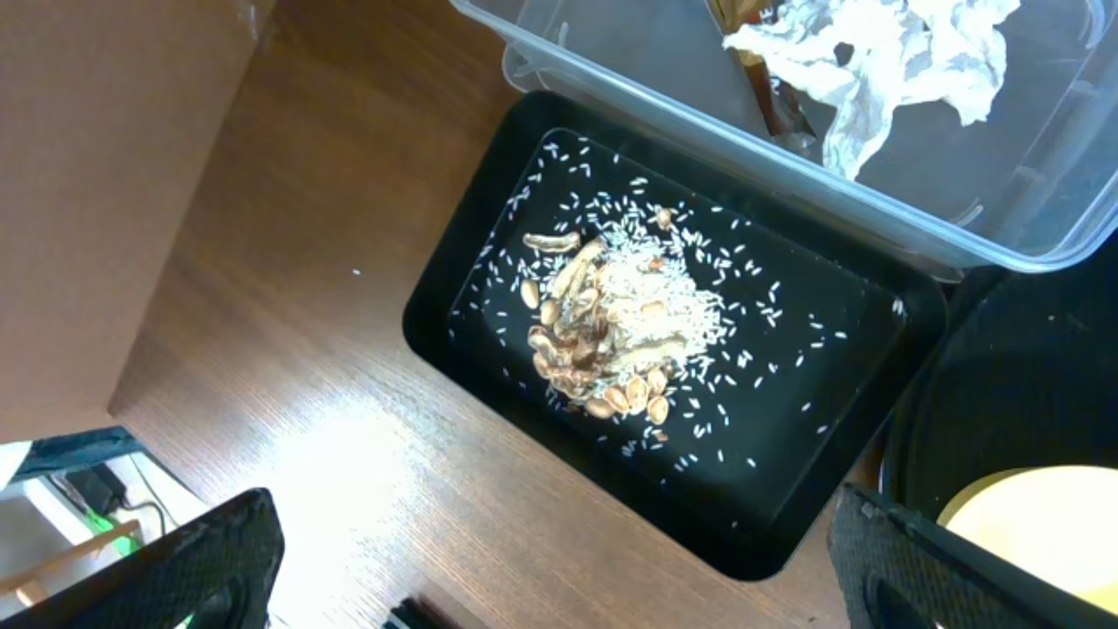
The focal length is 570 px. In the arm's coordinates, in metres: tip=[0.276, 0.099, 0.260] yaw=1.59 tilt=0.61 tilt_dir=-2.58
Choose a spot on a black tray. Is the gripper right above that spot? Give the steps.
Black tray: at (736, 505)
Spot straight below the gripper: (705, 395)
Gap right in the picture: about 0.018 m
Gap up in the picture: about -0.066 m
Picture right, in the arm's axes = (cos(yaw), sin(yaw)) = (cos(1.59), sin(1.59)) = (-0.019, 1.000)
Picture up, in the arm's axes = (-sin(yaw), cos(yaw)) = (-1.000, -0.019)
Move = gap right * picture right + gap up * picture up = 0.018 * (-0.019, 1.000) + (-0.066) * (-1.000, -0.019) = (0.066, 0.019) m
Goal = tip + move = (0.276, 0.099) + (0.066, 0.019) = (0.342, 0.118) m
Distance to move = sqrt(0.066^2 + 0.019^2) = 0.069 m
Lined up (within 0.02 m)? 0.069 >= 0.02, so no
